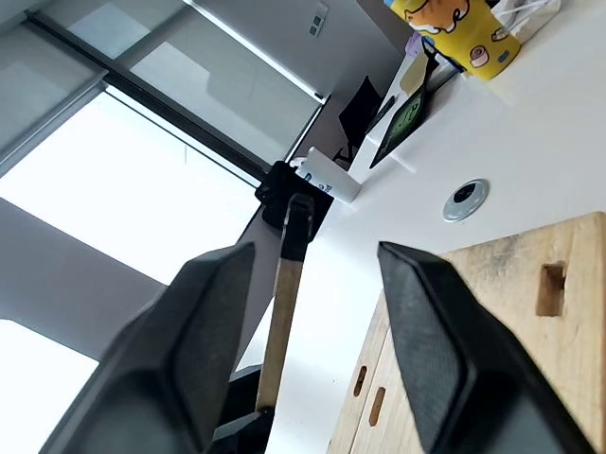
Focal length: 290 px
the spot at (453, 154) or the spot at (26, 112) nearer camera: spot at (453, 154)
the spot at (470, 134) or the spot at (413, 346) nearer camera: spot at (413, 346)
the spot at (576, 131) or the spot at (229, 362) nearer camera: spot at (229, 362)
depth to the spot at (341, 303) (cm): 46.8
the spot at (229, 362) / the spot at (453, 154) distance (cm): 44.1
